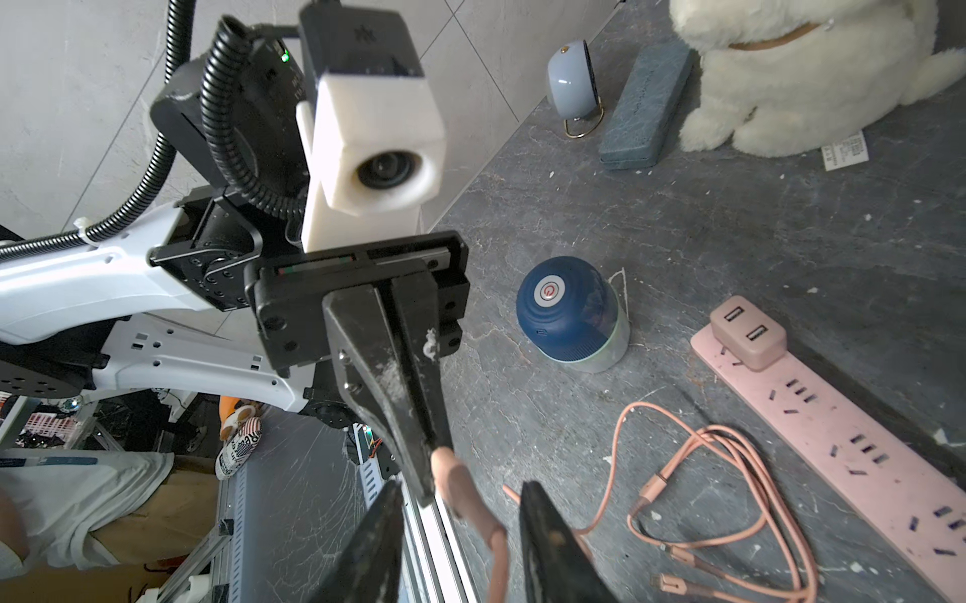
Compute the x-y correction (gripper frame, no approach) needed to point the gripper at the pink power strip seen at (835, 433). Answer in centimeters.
Right by 24.8 cm and down by 8.7 cm.
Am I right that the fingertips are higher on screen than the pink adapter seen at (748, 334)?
No.
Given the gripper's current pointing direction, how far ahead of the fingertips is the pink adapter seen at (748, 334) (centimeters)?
14.3 cm.
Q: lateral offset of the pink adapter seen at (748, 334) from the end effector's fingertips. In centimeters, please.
Right by 19.9 cm.
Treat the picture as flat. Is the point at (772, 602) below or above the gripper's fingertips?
Below.
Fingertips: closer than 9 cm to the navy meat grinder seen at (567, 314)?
No.
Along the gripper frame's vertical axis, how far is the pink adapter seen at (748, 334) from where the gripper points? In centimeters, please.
Down by 3.8 cm.
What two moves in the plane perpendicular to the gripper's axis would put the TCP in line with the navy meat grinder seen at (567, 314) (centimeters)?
Right by 8.4 cm and down by 4.8 cm.
